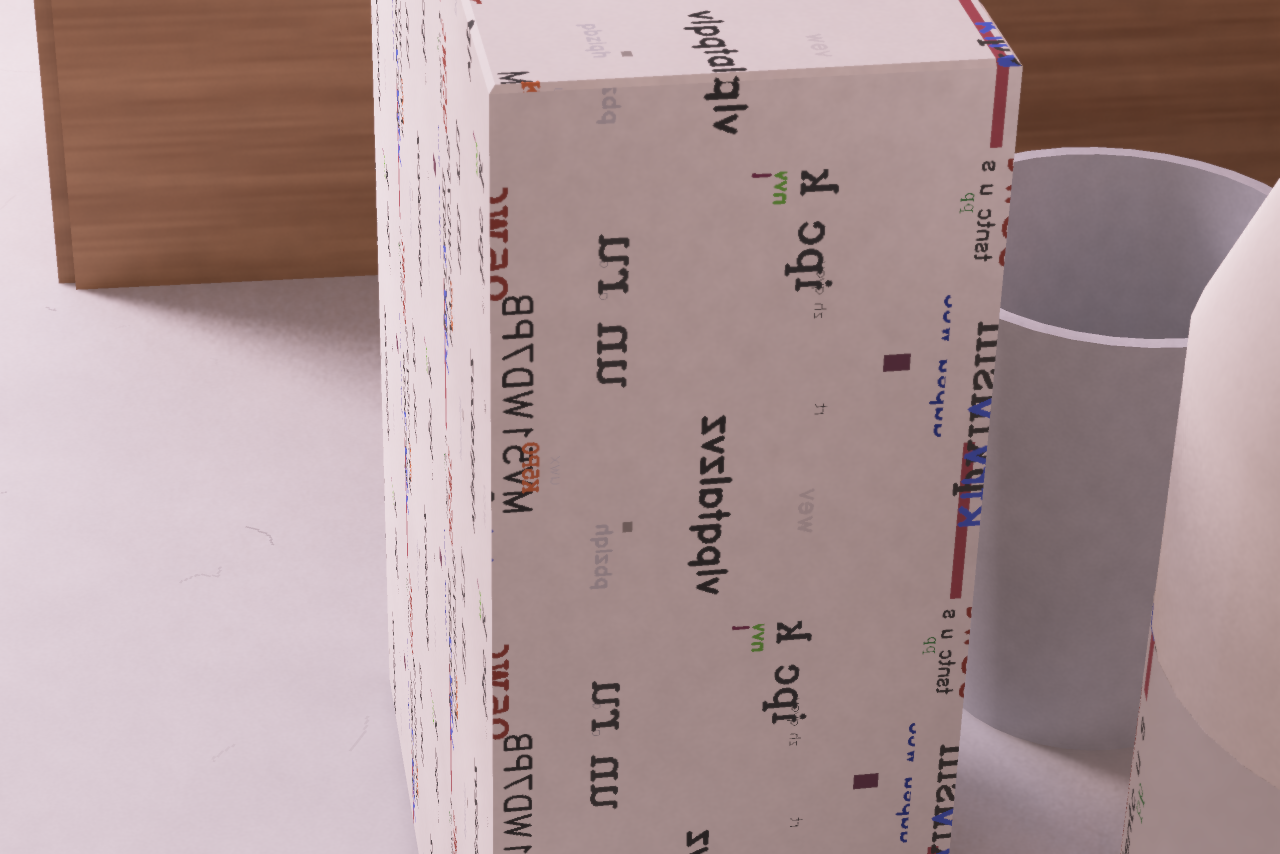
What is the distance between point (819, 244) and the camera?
0.362 m

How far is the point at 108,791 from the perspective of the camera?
1.807 feet

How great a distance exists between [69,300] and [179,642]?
142 millimetres

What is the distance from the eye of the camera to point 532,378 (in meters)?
0.365

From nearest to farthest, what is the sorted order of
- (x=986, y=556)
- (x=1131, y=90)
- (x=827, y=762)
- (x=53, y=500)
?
(x=827, y=762) → (x=986, y=556) → (x=53, y=500) → (x=1131, y=90)

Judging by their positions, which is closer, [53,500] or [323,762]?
[323,762]

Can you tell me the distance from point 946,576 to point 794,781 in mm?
36

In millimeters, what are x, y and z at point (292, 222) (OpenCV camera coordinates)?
(-81, -48, 709)

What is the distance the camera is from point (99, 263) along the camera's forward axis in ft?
2.322

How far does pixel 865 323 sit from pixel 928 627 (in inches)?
1.86

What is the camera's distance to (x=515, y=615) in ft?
1.256

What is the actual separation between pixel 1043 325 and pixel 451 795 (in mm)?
133

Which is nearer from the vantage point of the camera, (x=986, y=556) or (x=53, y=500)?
(x=986, y=556)

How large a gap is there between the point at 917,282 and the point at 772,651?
5.5 centimetres

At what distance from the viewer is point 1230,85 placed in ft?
2.380

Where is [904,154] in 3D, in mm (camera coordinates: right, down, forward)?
(31, -32, 358)

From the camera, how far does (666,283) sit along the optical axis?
36.2 centimetres

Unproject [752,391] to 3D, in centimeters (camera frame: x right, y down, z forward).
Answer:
(1.4, -0.4, 37.1)

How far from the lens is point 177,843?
1.767 feet

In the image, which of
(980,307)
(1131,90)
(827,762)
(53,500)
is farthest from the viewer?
(1131,90)

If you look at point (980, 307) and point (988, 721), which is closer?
point (980, 307)

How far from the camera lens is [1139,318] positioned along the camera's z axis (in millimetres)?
583

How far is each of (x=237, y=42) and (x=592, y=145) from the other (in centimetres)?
34.8
